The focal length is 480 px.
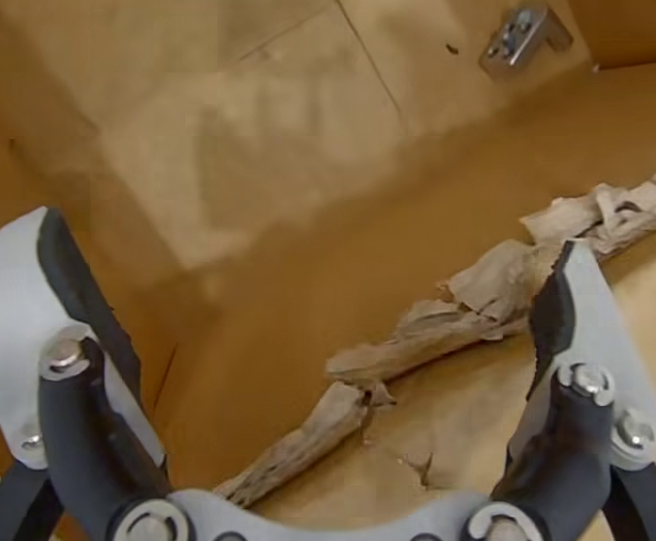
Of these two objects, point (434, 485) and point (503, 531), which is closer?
point (503, 531)

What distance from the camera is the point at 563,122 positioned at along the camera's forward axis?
22.2 cm

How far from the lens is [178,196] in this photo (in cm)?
24.6

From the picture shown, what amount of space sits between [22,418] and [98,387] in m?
0.02

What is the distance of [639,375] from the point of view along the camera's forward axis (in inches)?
3.51

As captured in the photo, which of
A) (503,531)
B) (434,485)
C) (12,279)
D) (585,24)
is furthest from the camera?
(585,24)

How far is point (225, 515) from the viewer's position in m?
0.07

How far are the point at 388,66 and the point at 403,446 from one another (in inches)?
7.76

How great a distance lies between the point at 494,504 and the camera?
64 mm

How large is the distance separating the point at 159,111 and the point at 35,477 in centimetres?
19.5

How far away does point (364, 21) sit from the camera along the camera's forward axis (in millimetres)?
236

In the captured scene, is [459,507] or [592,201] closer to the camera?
[459,507]

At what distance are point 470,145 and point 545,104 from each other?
0.05 metres

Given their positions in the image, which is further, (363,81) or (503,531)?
(363,81)

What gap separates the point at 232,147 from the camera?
24.5cm

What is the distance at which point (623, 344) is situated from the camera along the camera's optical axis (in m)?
0.09

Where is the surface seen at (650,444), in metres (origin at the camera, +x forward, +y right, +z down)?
(0.080, 0.054, 0.029)

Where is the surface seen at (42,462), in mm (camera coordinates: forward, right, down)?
(80, -48, 32)

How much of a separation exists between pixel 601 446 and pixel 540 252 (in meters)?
0.07

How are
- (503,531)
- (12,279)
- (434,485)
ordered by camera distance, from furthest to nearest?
(434,485) → (12,279) → (503,531)

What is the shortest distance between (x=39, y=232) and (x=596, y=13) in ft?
0.89

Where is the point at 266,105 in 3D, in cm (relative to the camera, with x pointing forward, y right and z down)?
(24.2, -3.2, -8.6)

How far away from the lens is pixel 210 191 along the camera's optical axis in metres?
0.25
